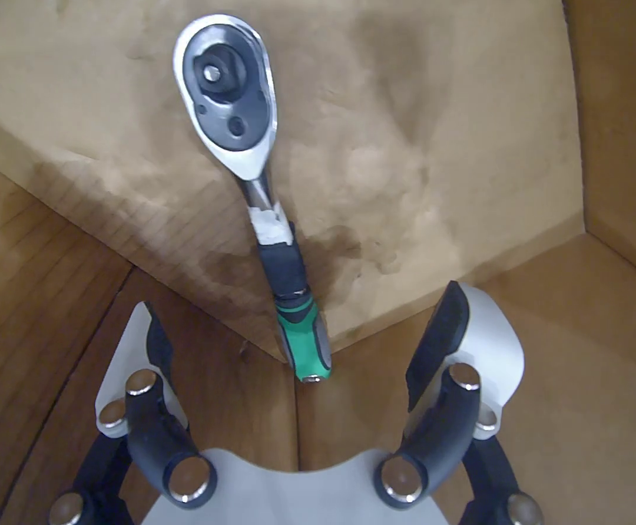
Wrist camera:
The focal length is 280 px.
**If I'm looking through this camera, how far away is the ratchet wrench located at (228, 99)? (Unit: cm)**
Maybe 9.3 cm.

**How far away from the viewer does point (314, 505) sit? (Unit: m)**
0.051 m from the camera.

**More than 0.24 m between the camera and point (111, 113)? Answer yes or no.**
no

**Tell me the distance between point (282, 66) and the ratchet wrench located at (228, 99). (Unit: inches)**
That's roughly 1.1 in.

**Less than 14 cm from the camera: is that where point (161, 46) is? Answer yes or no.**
yes

